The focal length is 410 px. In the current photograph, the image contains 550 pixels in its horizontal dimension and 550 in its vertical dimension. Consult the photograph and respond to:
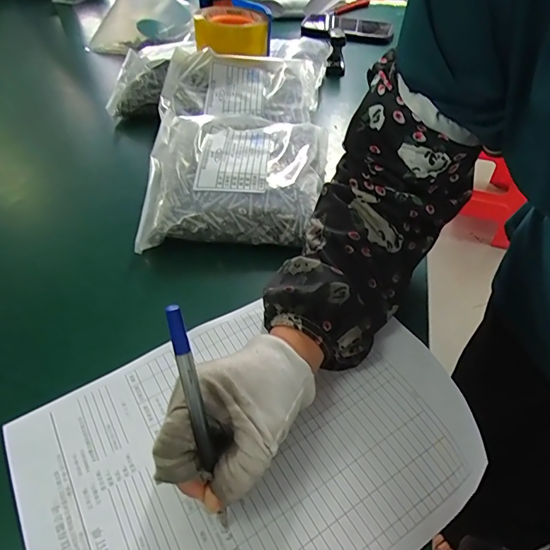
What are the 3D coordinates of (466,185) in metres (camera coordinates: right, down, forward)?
(0.154, -0.072, 0.329)

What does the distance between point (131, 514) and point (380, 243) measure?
0.775 feet

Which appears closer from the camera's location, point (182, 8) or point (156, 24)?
point (156, 24)

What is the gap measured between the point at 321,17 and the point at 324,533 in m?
0.922

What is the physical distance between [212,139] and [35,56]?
50.4 centimetres

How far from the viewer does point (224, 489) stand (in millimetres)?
215

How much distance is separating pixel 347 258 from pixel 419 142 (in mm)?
91

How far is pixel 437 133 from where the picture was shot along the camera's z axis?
0.884 ft

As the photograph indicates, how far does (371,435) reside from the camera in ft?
0.905

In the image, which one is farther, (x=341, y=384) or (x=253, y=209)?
(x=253, y=209)

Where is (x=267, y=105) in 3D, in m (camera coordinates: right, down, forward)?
(-0.009, -0.204, 0.498)

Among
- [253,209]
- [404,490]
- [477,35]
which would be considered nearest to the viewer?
[477,35]

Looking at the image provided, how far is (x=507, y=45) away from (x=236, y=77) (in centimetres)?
36.9

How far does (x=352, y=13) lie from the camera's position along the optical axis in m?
0.865

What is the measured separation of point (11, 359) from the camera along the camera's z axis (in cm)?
54.3

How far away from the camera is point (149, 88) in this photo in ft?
1.798

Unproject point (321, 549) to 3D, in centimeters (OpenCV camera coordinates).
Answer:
(2.7, 15.7, 23.3)

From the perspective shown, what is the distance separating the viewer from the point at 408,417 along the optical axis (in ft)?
0.932

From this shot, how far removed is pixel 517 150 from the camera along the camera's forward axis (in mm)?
255

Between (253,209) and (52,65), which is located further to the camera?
(52,65)

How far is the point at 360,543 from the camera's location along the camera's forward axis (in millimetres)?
234

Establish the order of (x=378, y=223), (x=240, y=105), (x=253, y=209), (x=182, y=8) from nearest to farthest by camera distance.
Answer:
1. (x=378, y=223)
2. (x=253, y=209)
3. (x=240, y=105)
4. (x=182, y=8)

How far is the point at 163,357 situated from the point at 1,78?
27.42 inches
